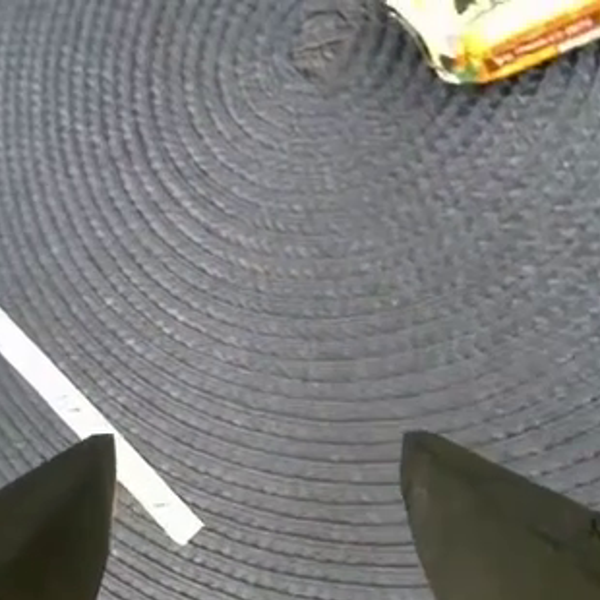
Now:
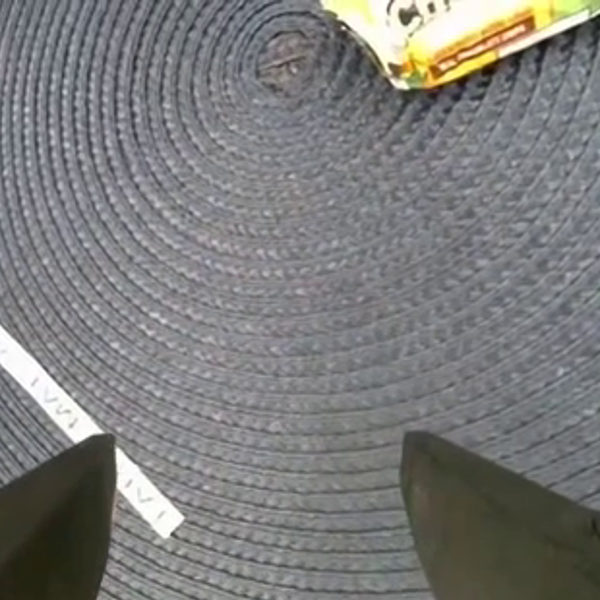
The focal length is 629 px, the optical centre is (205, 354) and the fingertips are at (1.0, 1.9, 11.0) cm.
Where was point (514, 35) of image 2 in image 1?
[579, 29]
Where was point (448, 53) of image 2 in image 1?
[506, 46]
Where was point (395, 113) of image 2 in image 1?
[439, 105]
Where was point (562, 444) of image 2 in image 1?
out of view
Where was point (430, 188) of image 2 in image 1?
[475, 188]
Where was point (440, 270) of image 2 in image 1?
[482, 275]
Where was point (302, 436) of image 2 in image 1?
[330, 444]
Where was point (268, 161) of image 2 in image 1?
[298, 152]
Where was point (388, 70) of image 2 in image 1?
[437, 62]
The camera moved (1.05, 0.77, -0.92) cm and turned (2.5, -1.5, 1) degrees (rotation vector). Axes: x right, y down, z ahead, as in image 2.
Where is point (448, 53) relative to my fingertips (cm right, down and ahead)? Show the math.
In image 1: (506, 46)
Lens distortion: small
Corrected for the turn = (506, 46) rotated by (-2.5, 1.5, -1) degrees = (515, 70)
Shift in x = 515 − 448 = 67 px
Pixels from centre = 515 − 205 = 310 px
Depth = (focal length × move right − pixels from centre × move ahead) / shift = (629 × 1.05 − 310 × (-0.92)) / 67 = (660.45 − (-285.2)) / 67 = 945.65 / 67 = 14.1 cm
Right of the camera = (x − centre x) × depth / focal length = (448 − 205) × 14.1 / 629 = 5.4 cm
Down from the camera = (y − centre y) × depth / focal length = (53 − 354) × 14.1 / 629 = -6.7 cm
Offset = (right, down, depth) − fingertips = (5.4, -6.7, 14.1) − (1.0, 1.9, 11.0) = (4.4, -8.6, 3.1) cm
Would the fingertips close on that exact spot? no
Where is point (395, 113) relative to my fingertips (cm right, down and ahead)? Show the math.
In image 1: (439, 105)
Lens distortion: small
Corrected for the turn = (439, 105) rotated by (-2.5, 1.5, -1) degrees = (450, 130)
Shift in x = 450 − 395 = 55 px
Pixels from centre = 450 − 205 = 245 px
Depth = (focal length × move right − pixels from centre × move ahead) / shift = (629 × 1.05 − 245 × (-0.92)) / 55 = (660.45 − (-225.4)) / 55 = 885.85 / 55 = 16.1 cm
Right of the camera = (x − centre x) × depth / focal length = (395 − 205) × 16.1 / 629 = 4.9 cm
Down from the camera = (y − centre y) × depth / focal length = (113 − 354) × 16.1 / 629 = -6.2 cm
Offset = (right, down, depth) − fingertips = (4.9, -6.2, 16.1) − (1.0, 1.9, 11.0) = (3.9, -8.1, 5.1) cm
Would the fingertips close on that exact spot? no
